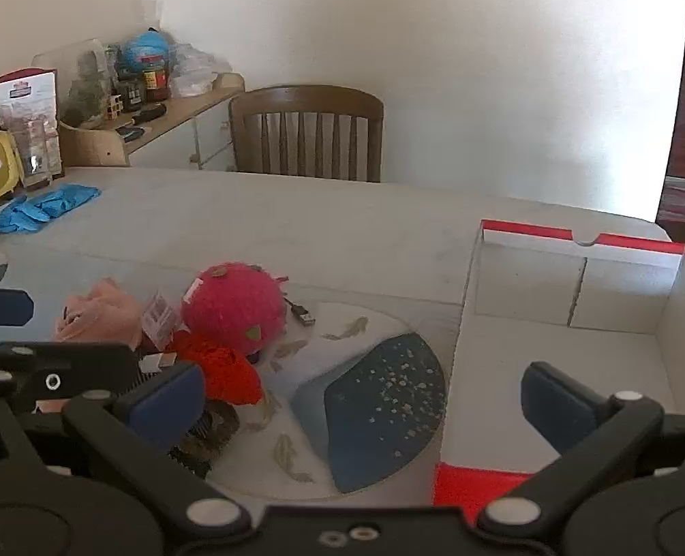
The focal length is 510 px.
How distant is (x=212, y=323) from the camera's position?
39.2 cm

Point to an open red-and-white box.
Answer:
[581,239]

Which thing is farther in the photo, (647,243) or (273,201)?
(273,201)

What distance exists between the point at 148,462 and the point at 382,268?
50.0cm

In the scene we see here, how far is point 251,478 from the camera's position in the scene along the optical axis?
33.8 cm

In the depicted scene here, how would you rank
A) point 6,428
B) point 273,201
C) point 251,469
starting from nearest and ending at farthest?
1. point 6,428
2. point 251,469
3. point 273,201

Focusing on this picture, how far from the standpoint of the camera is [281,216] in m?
0.67

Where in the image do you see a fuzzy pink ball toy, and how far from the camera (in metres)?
[233,307], 0.394 metres

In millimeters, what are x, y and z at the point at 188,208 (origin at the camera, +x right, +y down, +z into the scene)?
(-217, -94, 685)

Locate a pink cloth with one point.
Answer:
(100, 317)

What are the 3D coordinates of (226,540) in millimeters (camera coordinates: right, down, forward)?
(-14, 30, 52)

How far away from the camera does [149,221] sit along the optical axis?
65.5 centimetres

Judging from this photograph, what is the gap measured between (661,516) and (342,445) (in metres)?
0.33

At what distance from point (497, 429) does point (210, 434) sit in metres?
0.21

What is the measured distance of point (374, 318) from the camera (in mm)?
490

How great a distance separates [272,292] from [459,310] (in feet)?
0.64

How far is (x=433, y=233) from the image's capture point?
628 mm

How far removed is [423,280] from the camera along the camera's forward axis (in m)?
0.54

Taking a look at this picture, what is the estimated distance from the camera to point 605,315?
438 millimetres

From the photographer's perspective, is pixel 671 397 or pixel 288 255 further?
pixel 288 255
